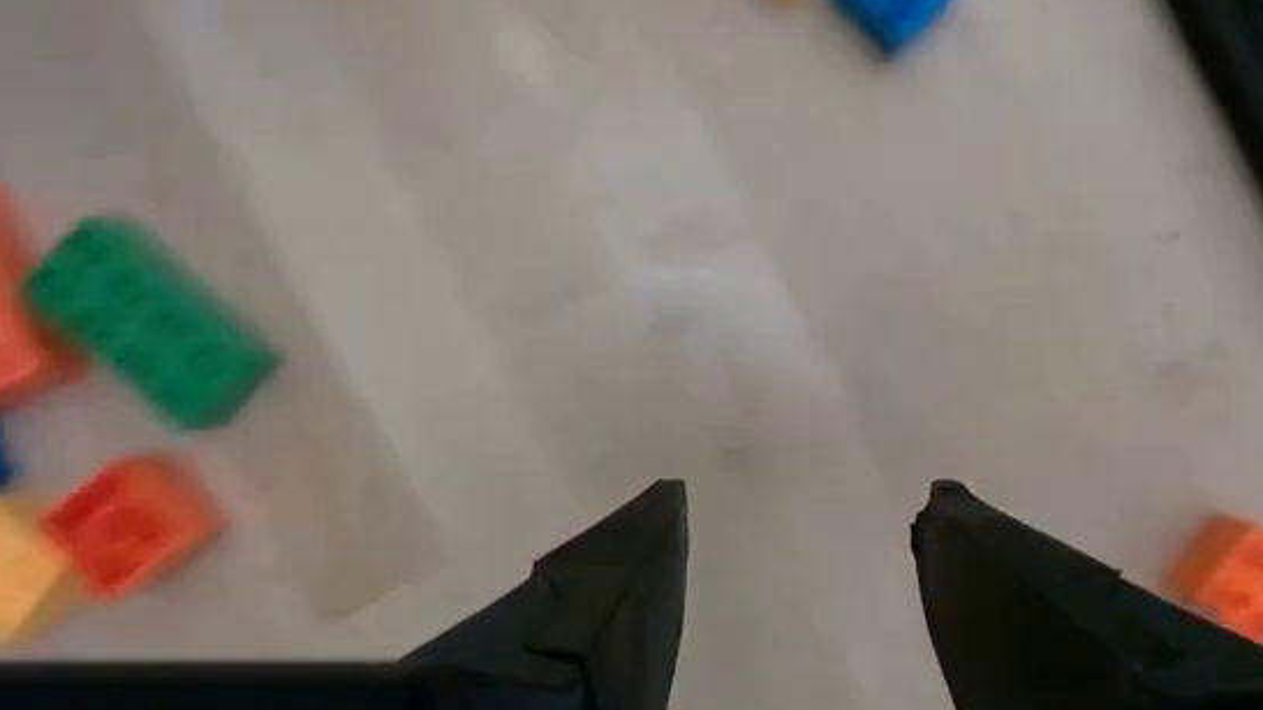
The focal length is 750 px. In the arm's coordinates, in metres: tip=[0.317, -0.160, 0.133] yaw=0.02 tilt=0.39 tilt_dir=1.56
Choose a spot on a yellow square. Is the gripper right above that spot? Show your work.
Yellow square: at (28, 558)
Going straight down, the gripper lands at: (762, 448)
Error right in the image: about -0.220 m
Error up in the image: about -0.032 m
Image right, in the arm's axes = (cos(yaw), sin(yaw)) = (cos(0.02), sin(0.02)) = (1.000, 0.020)
Image up, in the arm's axes = (-sin(yaw), cos(yaw)) = (-0.020, 1.000)
Move = error right * image right + error up * image up = -0.220 * (1.000, 0.020) + (-0.032) * (-0.020, 1.000) = (-0.219, -0.036) m
Target = tip + move = (0.317, -0.160) + (-0.219, -0.036) = (0.098, -0.196) m
Length of the move = sqrt((-0.219)^2 + (-0.036)^2) = 0.222 m
Lined up (within 0.02 m)? 0.222 >= 0.02, so no
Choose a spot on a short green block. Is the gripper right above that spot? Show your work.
Short green block: at (112, 290)
Going straight down, the gripper lands at: (762, 448)
Error right in the image: about -0.195 m
Error up in the image: about 0.048 m
Image right, in the arm's axes = (cos(yaw), sin(yaw)) = (cos(0.02), sin(0.02)) = (1.000, 0.020)
Image up, in the arm's axes = (-sin(yaw), cos(yaw)) = (-0.020, 1.000)
Move = error right * image right + error up * image up = -0.195 * (1.000, 0.020) + 0.048 * (-0.020, 1.000) = (-0.196, 0.044) m
Target = tip + move = (0.317, -0.160) + (-0.196, 0.044) = (0.121, -0.116) m
Length of the move = sqrt((-0.196)^2 + 0.044^2) = 0.201 m
Lined up (within 0.02 m)? 0.201 >= 0.02, so no
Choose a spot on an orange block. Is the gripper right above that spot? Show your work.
Orange block: at (1241, 574)
Going straight down, the gripper lands at: (762, 448)
Error right in the image: about 0.152 m
Error up in the image: about -0.040 m
Image right, in the arm's axes = (cos(yaw), sin(yaw)) = (cos(0.02), sin(0.02)) = (1.000, 0.020)
Image up, in the arm's axes = (-sin(yaw), cos(yaw)) = (-0.020, 1.000)
Move = error right * image right + error up * image up = 0.152 * (1.000, 0.020) + (-0.040) * (-0.020, 1.000) = (0.153, -0.037) m
Target = tip + move = (0.317, -0.160) + (0.153, -0.037) = (0.470, -0.197) m
Length of the move = sqrt(0.153^2 + (-0.037)^2) = 0.157 m
Lined up (within 0.02 m)? 0.157 >= 0.02, so no
